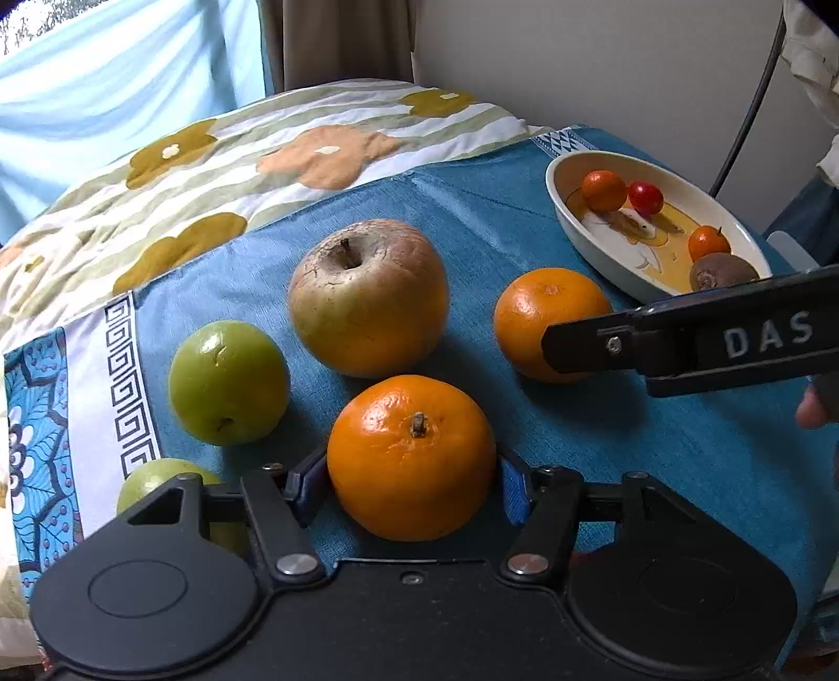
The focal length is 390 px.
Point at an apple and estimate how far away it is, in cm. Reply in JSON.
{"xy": [368, 297], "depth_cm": 15.0}
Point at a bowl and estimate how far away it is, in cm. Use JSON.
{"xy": [569, 220], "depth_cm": 21.7}
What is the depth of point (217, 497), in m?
0.091
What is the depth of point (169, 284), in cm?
23.5
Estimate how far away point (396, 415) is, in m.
0.120
